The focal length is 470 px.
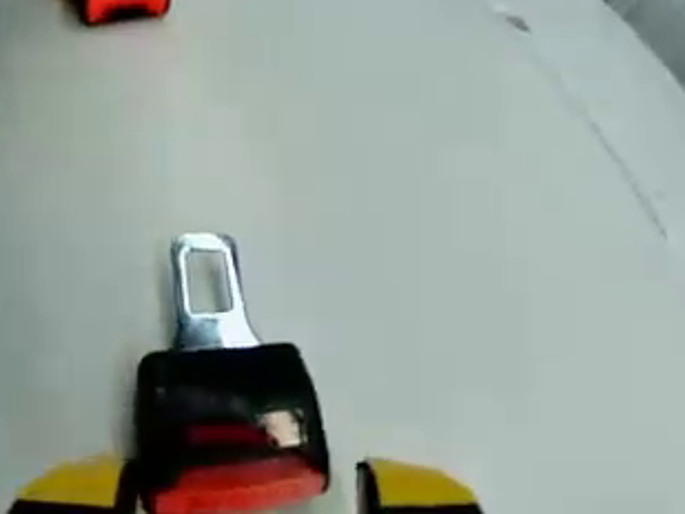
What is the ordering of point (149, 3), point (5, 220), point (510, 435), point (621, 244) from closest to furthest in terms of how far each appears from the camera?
point (5, 220) → point (510, 435) → point (149, 3) → point (621, 244)

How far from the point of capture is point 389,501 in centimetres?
9.2

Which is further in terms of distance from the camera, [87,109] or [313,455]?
[87,109]

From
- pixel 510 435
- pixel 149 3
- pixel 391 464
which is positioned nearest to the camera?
pixel 391 464

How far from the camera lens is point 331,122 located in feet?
0.73

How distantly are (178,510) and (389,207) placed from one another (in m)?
0.15

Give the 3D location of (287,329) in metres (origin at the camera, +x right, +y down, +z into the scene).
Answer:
(-0.019, 0.025, 0.161)

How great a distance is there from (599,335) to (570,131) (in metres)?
0.18

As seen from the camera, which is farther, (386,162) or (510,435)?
(386,162)

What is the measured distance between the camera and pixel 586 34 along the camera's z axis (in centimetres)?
54.4

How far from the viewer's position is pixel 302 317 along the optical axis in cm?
16.5

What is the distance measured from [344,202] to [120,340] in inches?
4.25

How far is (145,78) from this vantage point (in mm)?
197

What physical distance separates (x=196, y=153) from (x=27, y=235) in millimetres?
77

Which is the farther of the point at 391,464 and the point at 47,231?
the point at 47,231

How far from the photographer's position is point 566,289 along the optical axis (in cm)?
23.2

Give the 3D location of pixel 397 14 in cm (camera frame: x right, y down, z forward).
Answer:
(5.1, -18.0, 32.1)

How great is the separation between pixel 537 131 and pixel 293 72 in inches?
7.03

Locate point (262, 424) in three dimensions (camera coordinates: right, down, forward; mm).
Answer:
(-19, 43, 113)

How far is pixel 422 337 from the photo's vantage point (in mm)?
181

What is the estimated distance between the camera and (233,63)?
0.733 ft

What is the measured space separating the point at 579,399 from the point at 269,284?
15.8 cm

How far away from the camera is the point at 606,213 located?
29.1 centimetres
